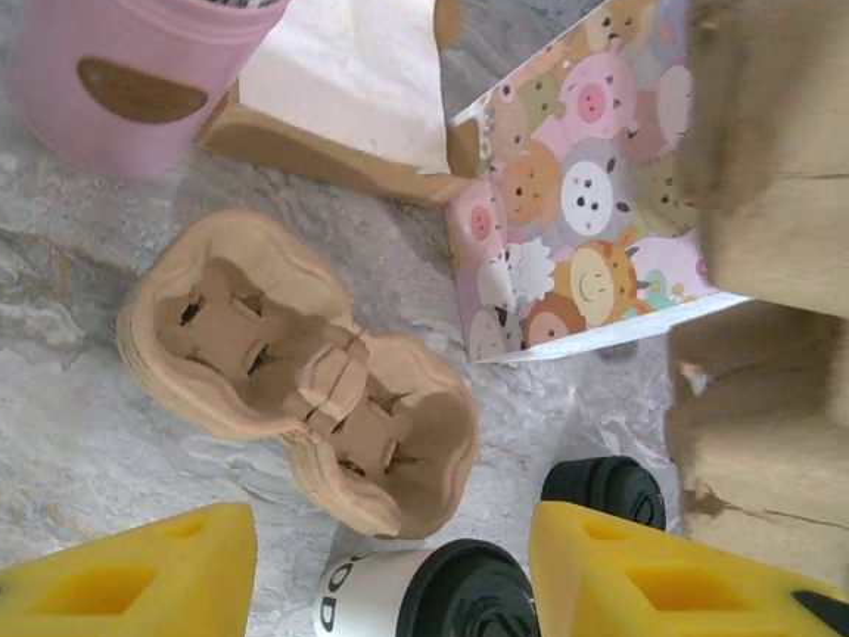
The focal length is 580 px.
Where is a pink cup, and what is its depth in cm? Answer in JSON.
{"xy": [123, 58], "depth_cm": 25.0}
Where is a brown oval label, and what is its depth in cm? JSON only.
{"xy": [136, 95], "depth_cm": 27.1}
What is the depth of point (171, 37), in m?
0.24
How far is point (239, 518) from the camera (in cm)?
8.4
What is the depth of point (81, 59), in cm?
25.5
